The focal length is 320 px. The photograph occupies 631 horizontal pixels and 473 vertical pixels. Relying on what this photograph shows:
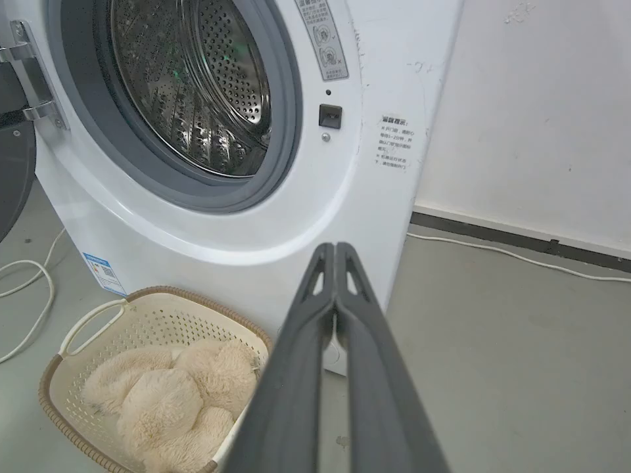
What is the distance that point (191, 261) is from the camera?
523 millimetres

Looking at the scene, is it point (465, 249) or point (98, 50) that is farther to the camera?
point (465, 249)

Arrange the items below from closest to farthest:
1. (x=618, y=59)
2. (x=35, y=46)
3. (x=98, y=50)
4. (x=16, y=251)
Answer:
(x=35, y=46) < (x=98, y=50) < (x=618, y=59) < (x=16, y=251)

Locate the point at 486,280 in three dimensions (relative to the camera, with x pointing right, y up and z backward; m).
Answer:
(0.427, -0.110, -0.797)

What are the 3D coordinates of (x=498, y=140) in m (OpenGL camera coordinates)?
(0.430, 0.227, -0.739)

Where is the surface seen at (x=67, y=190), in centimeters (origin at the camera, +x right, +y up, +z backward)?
(-40.9, 7.5, -53.3)

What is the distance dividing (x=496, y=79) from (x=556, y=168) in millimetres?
257

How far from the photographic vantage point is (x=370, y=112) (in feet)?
0.922

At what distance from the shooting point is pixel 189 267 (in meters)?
0.535

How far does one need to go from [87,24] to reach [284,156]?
31.6 cm

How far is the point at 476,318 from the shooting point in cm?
71.0

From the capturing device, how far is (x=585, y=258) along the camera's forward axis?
31.99 inches

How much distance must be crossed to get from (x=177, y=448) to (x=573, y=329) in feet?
2.614

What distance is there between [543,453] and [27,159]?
90.6 centimetres

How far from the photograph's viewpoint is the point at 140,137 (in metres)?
0.510

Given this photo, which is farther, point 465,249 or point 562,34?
point 465,249

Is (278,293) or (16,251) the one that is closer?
(278,293)

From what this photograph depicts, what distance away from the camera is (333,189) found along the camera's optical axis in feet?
1.189

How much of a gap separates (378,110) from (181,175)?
35.3 cm

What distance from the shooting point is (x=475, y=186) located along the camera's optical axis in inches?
32.47

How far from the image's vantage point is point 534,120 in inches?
27.04

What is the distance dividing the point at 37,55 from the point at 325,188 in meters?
0.410

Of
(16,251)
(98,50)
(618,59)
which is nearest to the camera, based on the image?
(98,50)
